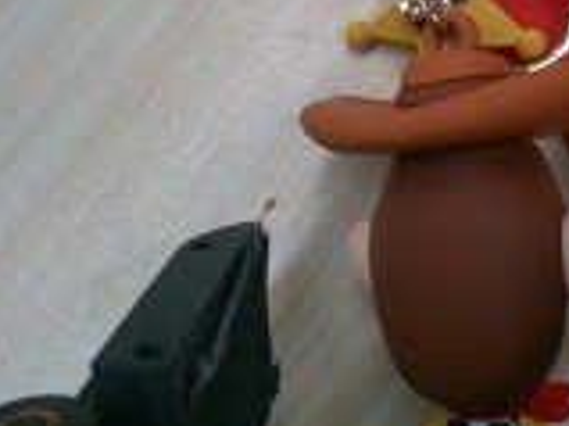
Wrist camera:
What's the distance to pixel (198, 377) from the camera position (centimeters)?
Around 7.3 cm
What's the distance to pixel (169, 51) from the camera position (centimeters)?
Around 12.6 cm
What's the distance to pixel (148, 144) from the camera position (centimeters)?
Around 12.5 cm
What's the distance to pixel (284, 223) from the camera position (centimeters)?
Around 12.1 cm
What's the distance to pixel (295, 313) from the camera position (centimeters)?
Around 11.8 cm
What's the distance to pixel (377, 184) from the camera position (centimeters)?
Around 12.0 cm
